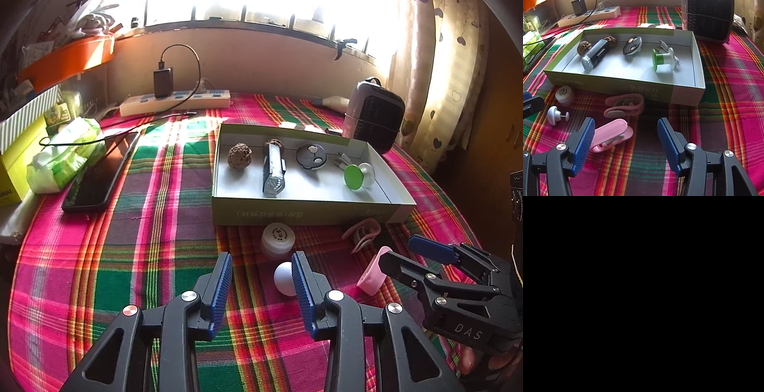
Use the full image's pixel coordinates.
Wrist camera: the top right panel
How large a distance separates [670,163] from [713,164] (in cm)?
3.0

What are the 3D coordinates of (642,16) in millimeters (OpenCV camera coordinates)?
(4, -263, 382)

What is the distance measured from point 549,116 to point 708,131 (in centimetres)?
19.8

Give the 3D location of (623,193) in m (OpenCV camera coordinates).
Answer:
(-0.016, 0.096, 0.109)

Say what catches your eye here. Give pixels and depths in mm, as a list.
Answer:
- pink clip (614, 132): 127 mm

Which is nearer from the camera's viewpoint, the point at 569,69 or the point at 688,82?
the point at 688,82

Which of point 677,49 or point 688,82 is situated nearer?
point 688,82

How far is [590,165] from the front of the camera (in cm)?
12.6

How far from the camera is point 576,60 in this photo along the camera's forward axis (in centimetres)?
24.0

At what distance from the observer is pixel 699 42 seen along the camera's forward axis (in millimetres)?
262

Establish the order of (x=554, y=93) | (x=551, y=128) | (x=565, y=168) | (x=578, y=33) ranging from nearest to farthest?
(x=565, y=168)
(x=551, y=128)
(x=554, y=93)
(x=578, y=33)

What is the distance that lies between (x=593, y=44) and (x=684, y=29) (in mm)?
208

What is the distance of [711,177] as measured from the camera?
0.112 metres

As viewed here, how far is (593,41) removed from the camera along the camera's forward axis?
27.8cm

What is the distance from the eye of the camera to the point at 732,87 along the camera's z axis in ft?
0.603

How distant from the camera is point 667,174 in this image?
0.395 ft

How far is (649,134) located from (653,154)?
2.5 centimetres

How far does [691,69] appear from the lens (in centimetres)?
20.8
